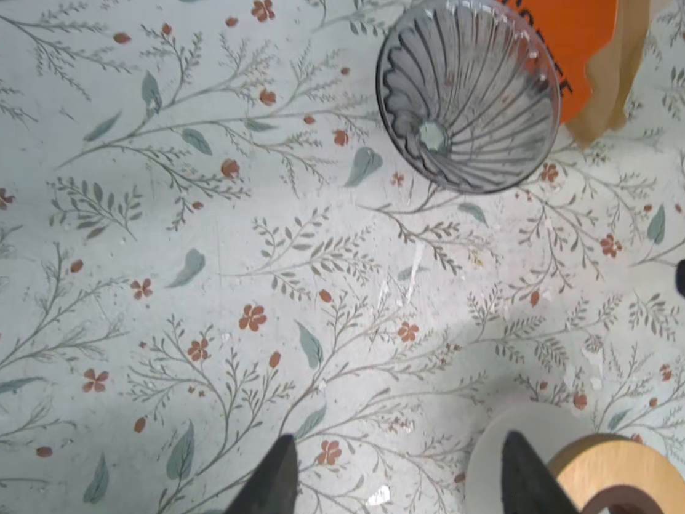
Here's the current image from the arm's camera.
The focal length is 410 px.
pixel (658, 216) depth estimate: 32cm
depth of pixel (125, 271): 28cm
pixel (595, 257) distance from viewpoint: 31cm
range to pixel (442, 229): 30cm
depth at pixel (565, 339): 30cm
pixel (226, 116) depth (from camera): 29cm
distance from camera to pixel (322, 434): 29cm
